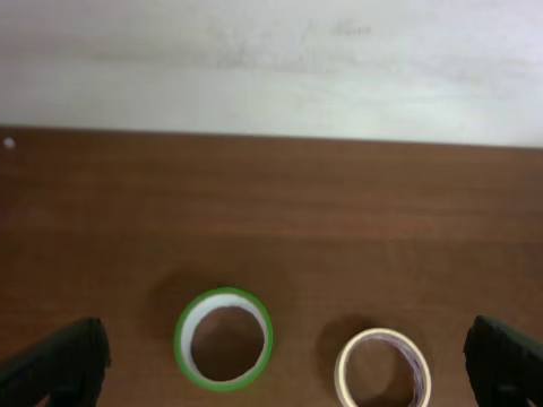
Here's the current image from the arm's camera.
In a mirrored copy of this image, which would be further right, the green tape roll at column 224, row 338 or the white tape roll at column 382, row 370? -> The green tape roll
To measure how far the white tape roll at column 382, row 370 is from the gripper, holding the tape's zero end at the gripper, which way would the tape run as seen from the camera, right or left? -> Right
